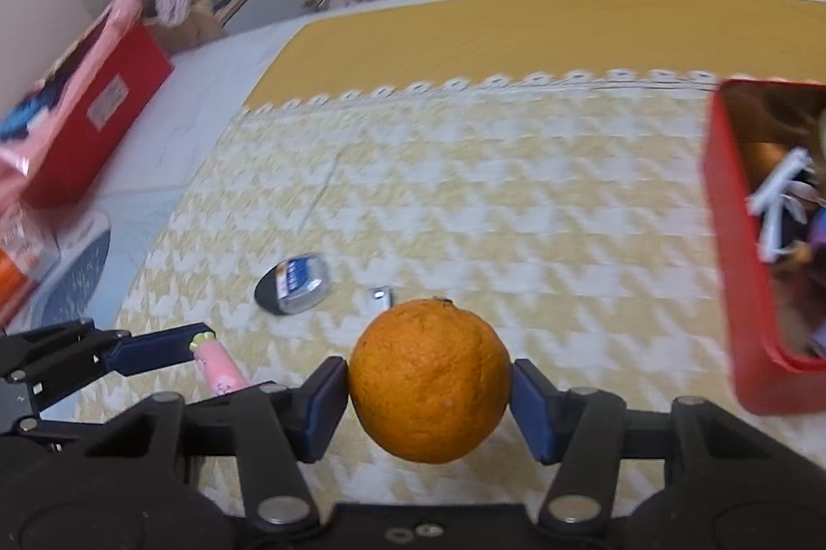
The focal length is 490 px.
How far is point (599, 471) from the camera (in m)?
0.066
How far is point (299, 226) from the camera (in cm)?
36.2
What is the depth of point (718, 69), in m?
0.336
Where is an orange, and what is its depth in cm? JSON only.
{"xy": [428, 367], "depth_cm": 12.3}
